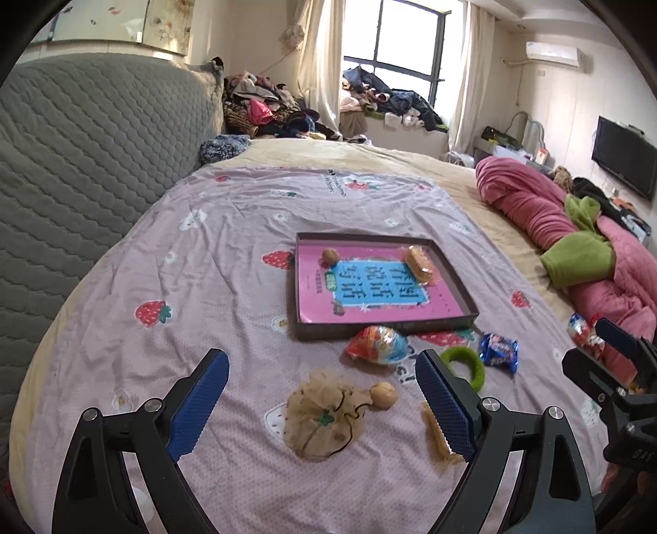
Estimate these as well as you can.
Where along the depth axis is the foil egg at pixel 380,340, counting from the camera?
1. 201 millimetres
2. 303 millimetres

2.

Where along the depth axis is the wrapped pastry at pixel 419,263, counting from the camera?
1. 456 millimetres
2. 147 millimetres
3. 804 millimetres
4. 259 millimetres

1.

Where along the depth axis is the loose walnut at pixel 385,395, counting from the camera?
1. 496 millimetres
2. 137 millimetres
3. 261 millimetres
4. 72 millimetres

3.

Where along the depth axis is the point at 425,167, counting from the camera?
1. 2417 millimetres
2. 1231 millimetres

2.

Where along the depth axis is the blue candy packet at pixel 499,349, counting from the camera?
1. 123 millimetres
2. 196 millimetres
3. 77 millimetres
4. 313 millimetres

4.

